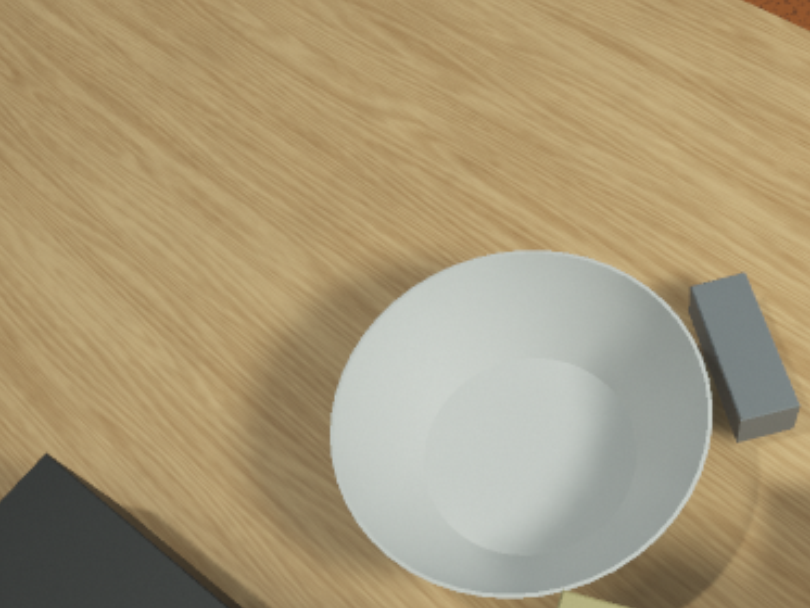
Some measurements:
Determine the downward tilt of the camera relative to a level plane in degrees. 55
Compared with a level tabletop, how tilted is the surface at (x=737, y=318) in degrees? 0
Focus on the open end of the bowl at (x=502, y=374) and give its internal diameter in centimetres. 18
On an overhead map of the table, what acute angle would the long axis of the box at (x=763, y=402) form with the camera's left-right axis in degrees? 81
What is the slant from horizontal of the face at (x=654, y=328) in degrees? 59
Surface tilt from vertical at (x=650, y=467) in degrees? 36
